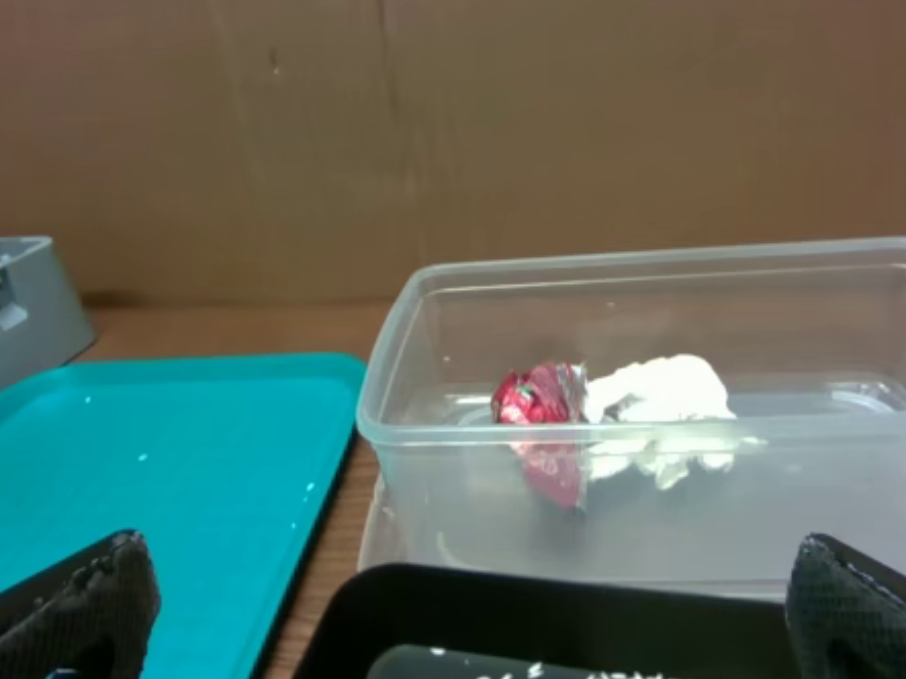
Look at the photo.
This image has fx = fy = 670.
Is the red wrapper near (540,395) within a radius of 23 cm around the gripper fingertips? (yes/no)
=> No.
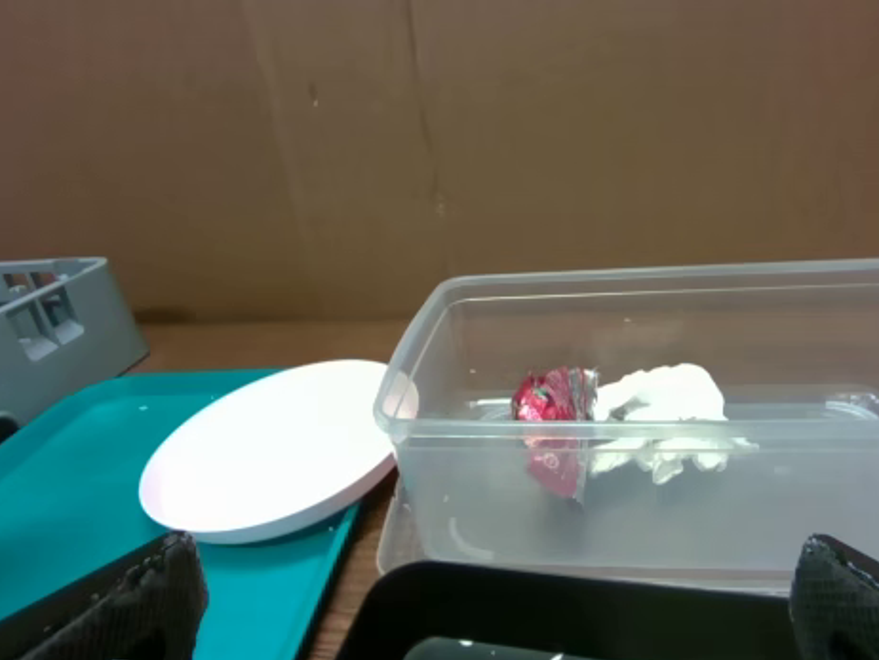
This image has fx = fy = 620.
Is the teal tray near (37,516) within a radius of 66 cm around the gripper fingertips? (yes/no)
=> Yes.
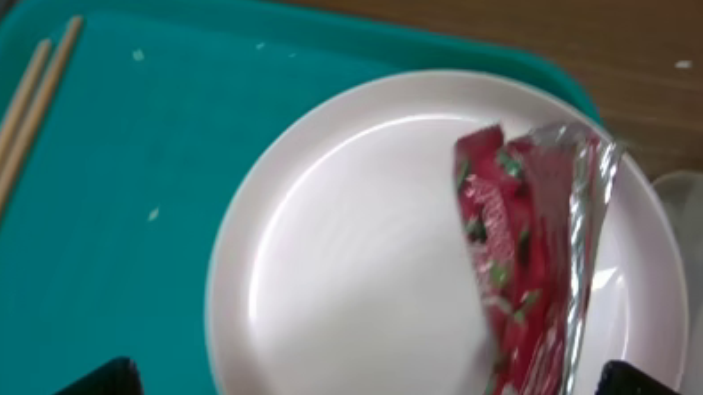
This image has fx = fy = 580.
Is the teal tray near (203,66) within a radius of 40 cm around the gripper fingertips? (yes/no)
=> Yes.
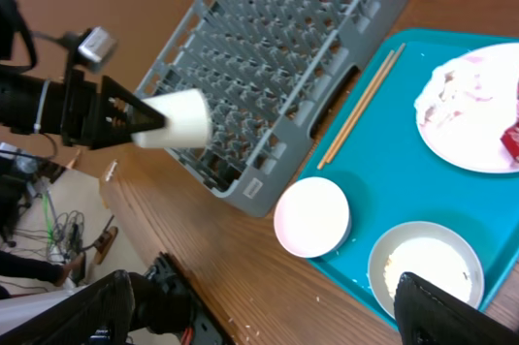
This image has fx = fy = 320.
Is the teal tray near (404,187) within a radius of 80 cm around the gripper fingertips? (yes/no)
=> Yes.
